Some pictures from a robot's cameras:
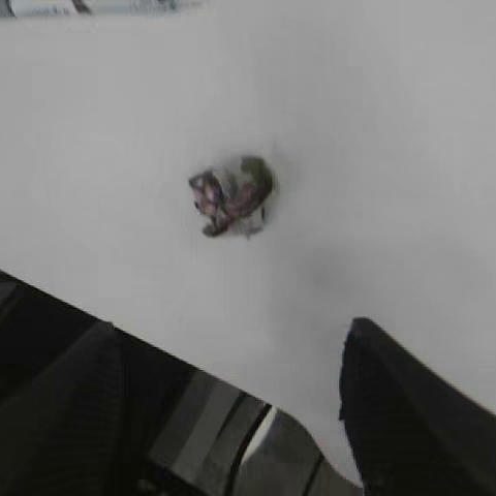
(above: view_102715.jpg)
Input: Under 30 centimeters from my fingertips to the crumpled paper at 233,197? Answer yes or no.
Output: yes
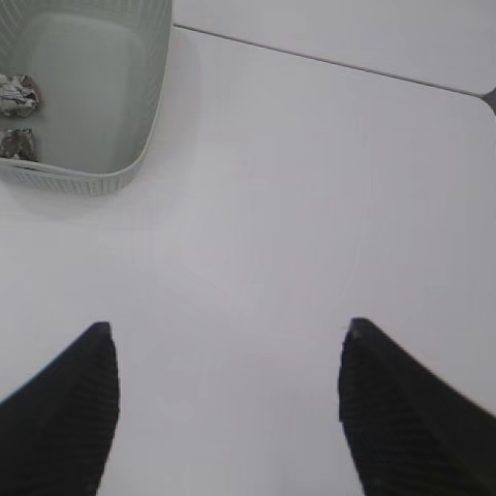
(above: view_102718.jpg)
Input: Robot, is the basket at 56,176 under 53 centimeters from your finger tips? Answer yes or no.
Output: yes
